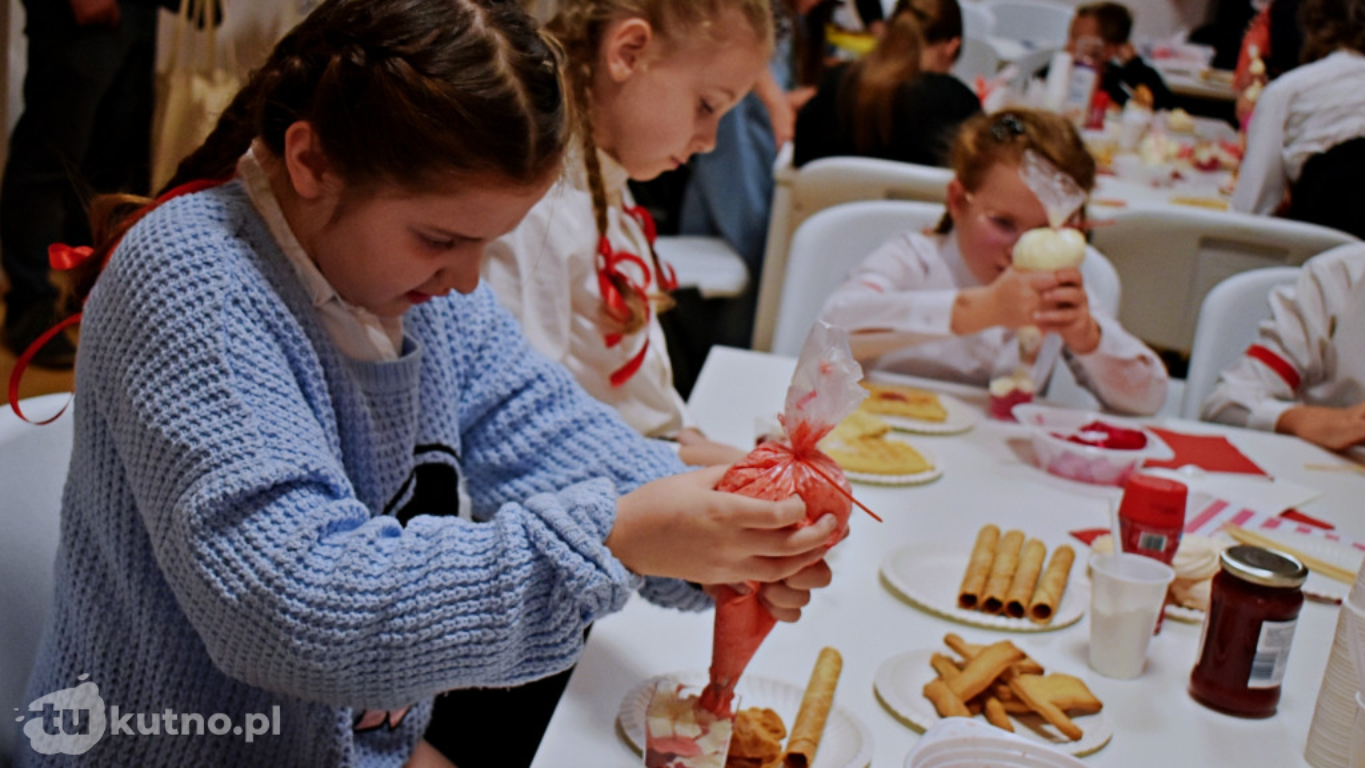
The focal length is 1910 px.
Question: The spot at pixel column 1276, row 404 and the jar of red jam @ column 1248, row 632: which is further from the camera?
Answer: the spot at pixel column 1276, row 404

Question: depth check: the spot at pixel column 225, row 635 vs the red plastic bottle @ column 1152, row 519, which is farther
Answer: the red plastic bottle @ column 1152, row 519

Question: The plastic cup @ column 1125, row 610 closer than the spot at pixel column 1067, row 291? True or false?
Answer: true

Question: How far is the white paper plate @ column 921, row 711 from me, looking through this camera?
Answer: 1.35 m

Question: Can you estimate how far the plastic cup @ column 1125, row 610 is from the red plastic bottle @ column 1152, row 519?
Answer: 0.11 m

Question: How far does the spot at pixel column 215, row 207 lie from the point of view of this shot?
Answer: 1.29 m

